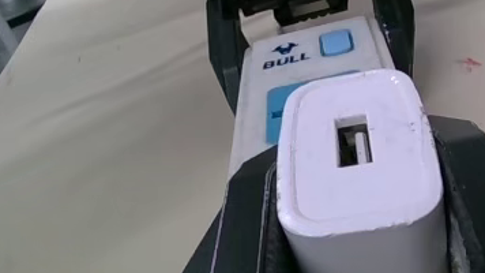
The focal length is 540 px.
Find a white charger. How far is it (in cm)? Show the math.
Pixel: (361, 190)
Edges: (291, 246), (444, 227)
Size in pixels = sqrt((444 - 291)^2 + (246 - 227)^2) = 154 px
True size: about 2.0 cm
Distance = focal length * true size / size in pixels = 540 * 2.0 / 154 = 7.0 cm
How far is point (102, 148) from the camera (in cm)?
24.0
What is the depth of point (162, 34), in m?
0.317
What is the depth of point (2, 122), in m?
0.277
